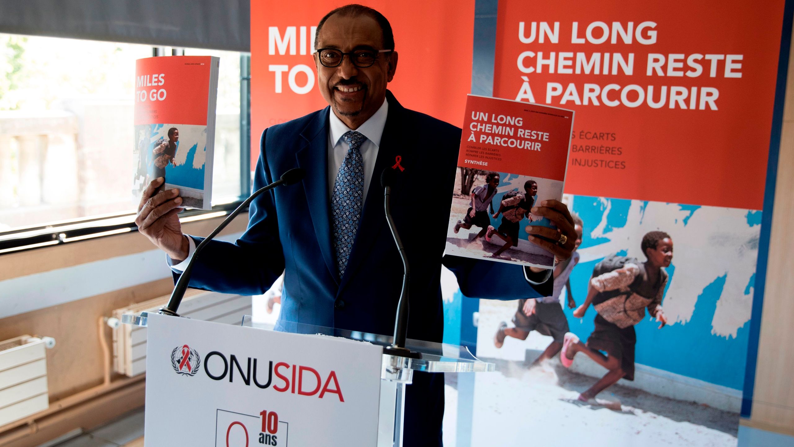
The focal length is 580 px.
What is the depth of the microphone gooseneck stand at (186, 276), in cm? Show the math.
Opposite edges: (291, 169), (160, 313)
Actual span ≈ 35.7 cm
Apparent span = √((291 - 160)² + (313 - 169)²) = 195 px
Depth = focal length × actual span / apparent span = 580 × 35.7 / 195 = 106.2 cm
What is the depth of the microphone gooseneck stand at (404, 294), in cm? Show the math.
Opposite edges: (382, 171), (404, 357)
Actual span ≈ 29.0 cm
Apparent span = √((404 - 382)² + (357 - 171)²) = 187 px
Depth = focal length × actual span / apparent span = 580 × 29.0 / 187 = 89.9 cm
